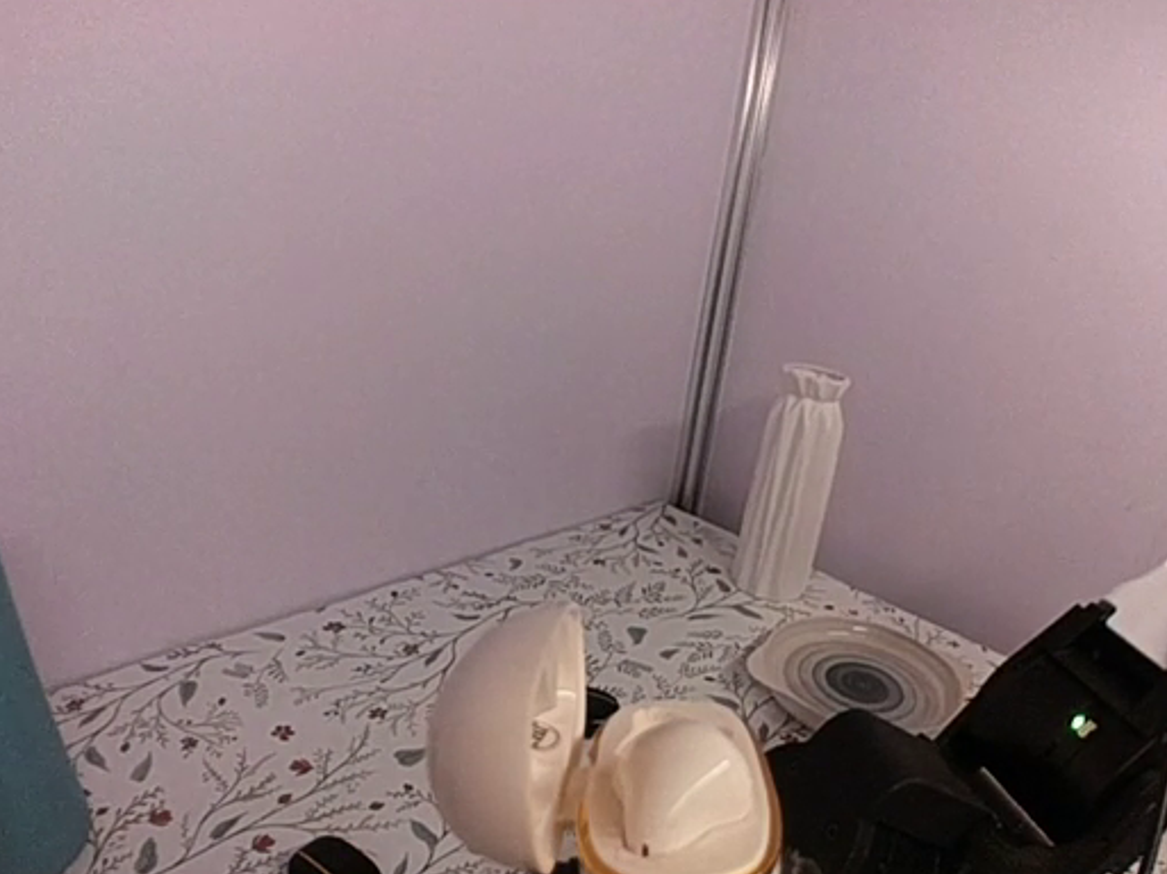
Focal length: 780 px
1. Would turning the camera to the right make the white ribbed vase drift toward the edge of the frame?
No.
2. Is a small leftward camera yaw a good way to centre the floral-print table cover @ (246, 745)?
Yes.
